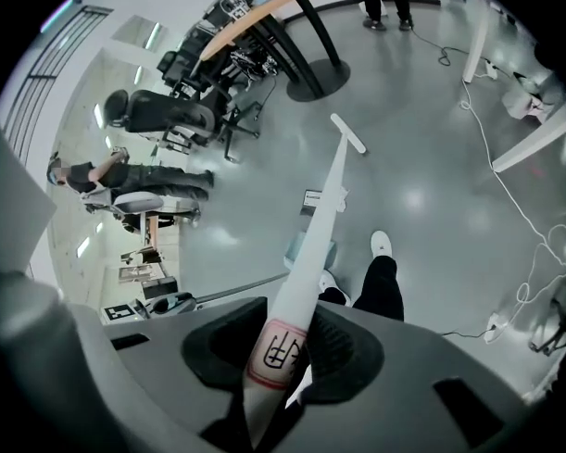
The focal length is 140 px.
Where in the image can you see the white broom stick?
(304, 270)

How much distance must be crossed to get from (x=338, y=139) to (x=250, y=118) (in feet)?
3.674

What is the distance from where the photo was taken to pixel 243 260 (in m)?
1.308

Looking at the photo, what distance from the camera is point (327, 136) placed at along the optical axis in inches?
34.66

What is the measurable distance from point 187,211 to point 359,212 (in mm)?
2248

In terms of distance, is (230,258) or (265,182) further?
(230,258)

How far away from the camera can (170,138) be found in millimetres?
2119

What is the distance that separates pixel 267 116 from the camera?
3.989 ft

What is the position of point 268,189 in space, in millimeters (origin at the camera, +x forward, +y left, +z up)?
(1159, 125, 314)

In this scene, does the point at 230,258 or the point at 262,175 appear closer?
the point at 262,175

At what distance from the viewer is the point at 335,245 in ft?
2.748

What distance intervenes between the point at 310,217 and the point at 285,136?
0.737 metres

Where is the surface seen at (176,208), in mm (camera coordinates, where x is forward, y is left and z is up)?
(2551, 2265, 384)

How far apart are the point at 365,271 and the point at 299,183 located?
0.730 m

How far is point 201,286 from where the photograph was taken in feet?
6.158

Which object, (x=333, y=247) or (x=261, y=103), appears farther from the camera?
(x=261, y=103)

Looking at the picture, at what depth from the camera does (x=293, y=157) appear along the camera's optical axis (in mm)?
1033

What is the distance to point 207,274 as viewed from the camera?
173.4cm
